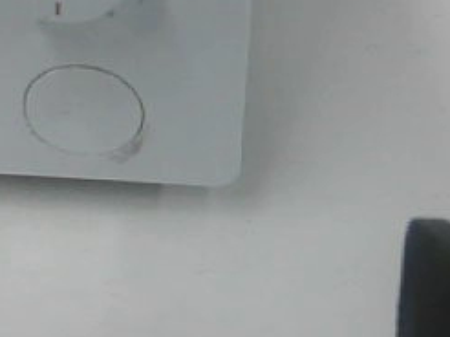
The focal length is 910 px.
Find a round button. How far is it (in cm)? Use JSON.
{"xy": [81, 110], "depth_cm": 26.5}
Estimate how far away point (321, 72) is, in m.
0.356
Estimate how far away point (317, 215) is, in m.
0.297
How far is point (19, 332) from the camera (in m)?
0.258
